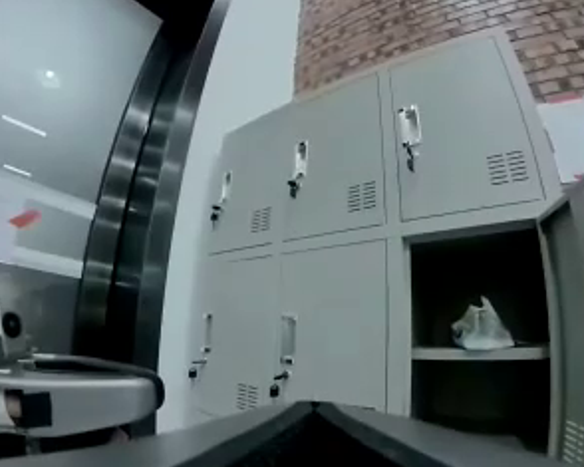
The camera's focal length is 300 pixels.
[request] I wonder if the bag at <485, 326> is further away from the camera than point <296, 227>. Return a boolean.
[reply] false
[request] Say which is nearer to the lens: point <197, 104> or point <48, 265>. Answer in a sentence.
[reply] Point <48, 265> is nearer.
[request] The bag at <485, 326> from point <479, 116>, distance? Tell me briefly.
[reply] About 40.9cm.
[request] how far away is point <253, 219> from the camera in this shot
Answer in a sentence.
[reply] That's 81.4cm.
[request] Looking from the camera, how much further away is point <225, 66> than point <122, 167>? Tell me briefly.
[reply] Just about 20.0cm.
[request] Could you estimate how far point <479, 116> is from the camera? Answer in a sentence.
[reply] It's about 51.2cm away.
